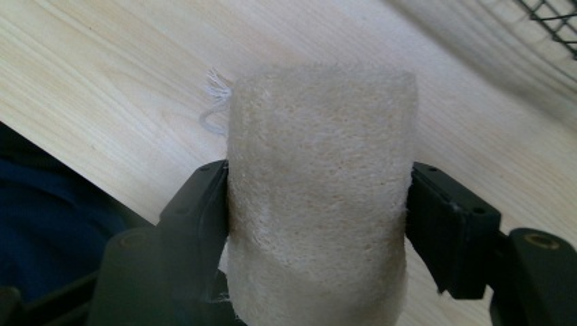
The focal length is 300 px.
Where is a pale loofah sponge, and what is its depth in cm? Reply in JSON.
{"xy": [321, 127], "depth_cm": 7.1}
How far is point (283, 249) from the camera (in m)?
0.079
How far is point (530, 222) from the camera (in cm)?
15.5
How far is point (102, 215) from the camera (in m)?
0.265
